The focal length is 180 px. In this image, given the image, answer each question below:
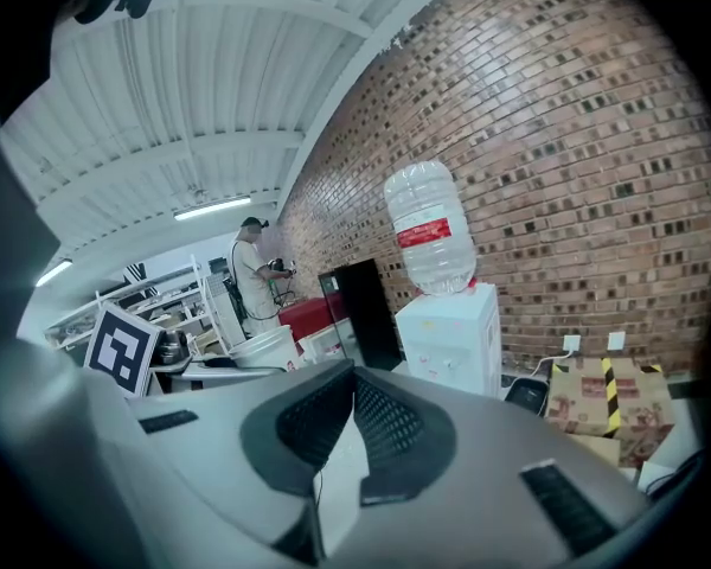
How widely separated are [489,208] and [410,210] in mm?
552

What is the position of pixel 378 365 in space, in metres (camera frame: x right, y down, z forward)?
(0.196, 0.690, 1.442)

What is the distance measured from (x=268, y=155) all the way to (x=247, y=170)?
434 mm

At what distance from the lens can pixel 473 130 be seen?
591 mm

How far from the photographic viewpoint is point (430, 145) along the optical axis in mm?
788

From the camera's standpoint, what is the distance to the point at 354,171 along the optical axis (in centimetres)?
130.9

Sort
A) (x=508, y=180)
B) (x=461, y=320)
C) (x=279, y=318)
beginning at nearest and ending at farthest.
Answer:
(x=461, y=320) < (x=508, y=180) < (x=279, y=318)

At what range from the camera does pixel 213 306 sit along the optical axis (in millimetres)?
2768

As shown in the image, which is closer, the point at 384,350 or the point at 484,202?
the point at 484,202

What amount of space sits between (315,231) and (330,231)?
36.4 cm

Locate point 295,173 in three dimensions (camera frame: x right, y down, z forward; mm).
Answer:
(-826, -1525, 2138)

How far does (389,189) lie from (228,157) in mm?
2480

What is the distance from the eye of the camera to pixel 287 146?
5.813 feet

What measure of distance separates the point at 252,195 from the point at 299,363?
3735 mm

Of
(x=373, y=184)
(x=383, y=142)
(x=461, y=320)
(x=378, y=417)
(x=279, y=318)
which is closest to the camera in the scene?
(x=378, y=417)

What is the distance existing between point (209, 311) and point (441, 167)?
328.0cm

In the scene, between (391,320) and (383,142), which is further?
(391,320)

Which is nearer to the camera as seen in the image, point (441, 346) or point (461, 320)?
point (461, 320)

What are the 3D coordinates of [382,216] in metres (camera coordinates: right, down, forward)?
(0.201, -0.510, 1.274)

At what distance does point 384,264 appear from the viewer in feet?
4.728

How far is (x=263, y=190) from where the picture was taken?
291.5 centimetres

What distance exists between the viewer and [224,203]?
2090mm

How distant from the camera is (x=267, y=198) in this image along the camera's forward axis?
3.036 metres
